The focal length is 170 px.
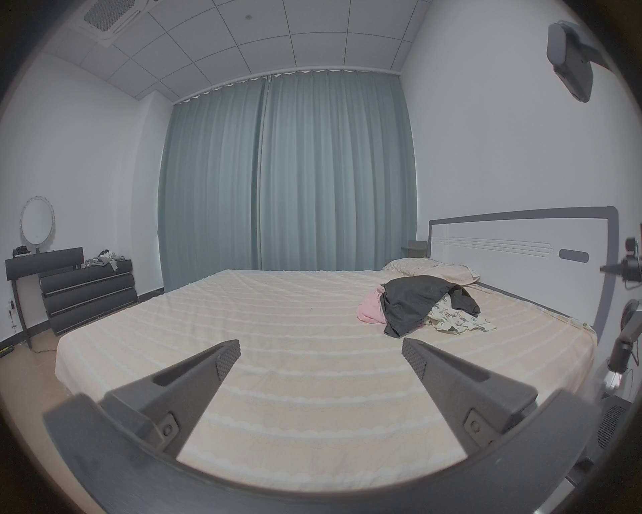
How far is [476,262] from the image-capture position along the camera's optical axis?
2.895 ft

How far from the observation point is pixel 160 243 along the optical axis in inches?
72.35

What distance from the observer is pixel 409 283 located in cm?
70.4

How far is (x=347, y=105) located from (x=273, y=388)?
244.3cm

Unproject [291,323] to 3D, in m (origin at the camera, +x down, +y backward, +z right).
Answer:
(0.242, -0.598, -0.103)

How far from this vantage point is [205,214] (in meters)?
1.777

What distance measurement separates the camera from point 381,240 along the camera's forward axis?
5.956 feet

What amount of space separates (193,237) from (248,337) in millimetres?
1928

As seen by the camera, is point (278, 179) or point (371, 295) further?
point (278, 179)

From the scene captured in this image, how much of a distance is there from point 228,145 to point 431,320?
2.419 m

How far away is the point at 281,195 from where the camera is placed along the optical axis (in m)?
1.735

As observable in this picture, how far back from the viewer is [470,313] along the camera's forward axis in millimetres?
528

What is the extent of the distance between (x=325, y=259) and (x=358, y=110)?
1759 mm

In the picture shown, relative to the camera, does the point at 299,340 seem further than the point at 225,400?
Yes

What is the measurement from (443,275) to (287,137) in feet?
6.402

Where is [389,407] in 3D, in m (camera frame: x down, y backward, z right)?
(0.283, -0.248, 0.130)

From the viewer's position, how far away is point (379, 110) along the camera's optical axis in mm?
1595

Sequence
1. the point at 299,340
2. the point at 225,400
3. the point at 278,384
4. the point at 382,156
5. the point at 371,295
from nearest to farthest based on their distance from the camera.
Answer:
the point at 225,400
the point at 278,384
the point at 299,340
the point at 371,295
the point at 382,156

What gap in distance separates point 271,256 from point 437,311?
159.5cm

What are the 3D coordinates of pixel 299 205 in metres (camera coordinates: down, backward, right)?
(-0.530, -1.742, -0.217)

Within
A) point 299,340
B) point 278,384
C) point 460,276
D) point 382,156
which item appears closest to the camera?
point 278,384

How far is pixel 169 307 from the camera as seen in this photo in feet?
2.129

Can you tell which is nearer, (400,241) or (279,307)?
(279,307)
